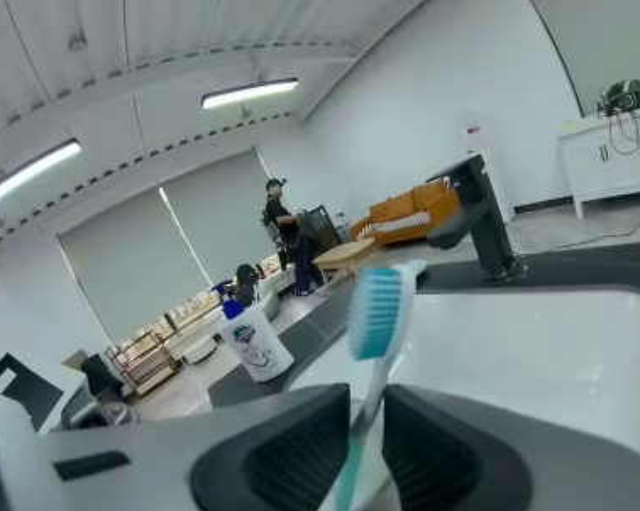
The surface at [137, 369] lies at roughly 3.2 meters from the camera.
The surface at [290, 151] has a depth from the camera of 4.7 meters.
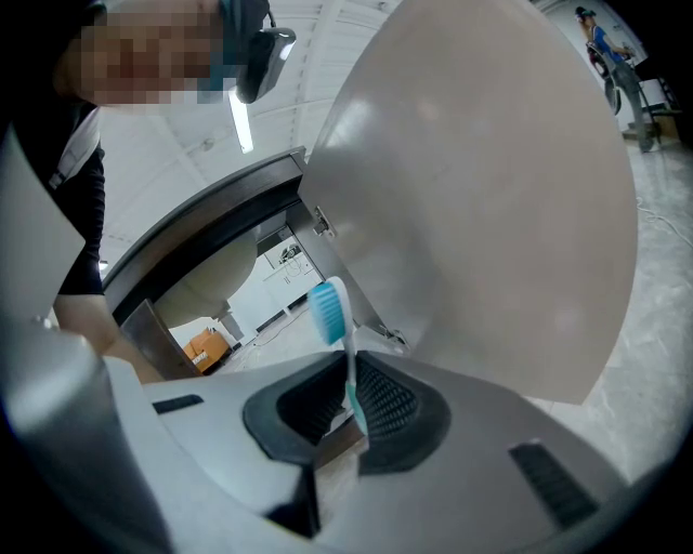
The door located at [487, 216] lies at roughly 0.1 meters from the camera.
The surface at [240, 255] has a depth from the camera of 0.4 meters.
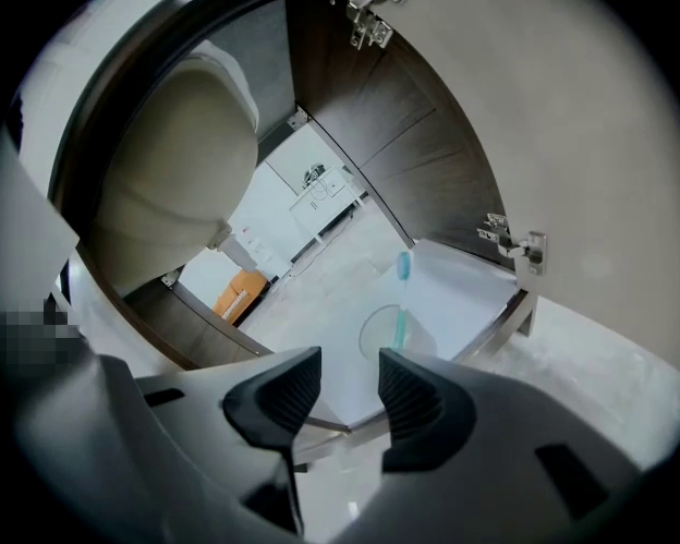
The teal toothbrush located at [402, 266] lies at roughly 0.4 meters from the camera.
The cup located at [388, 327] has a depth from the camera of 0.3 meters.
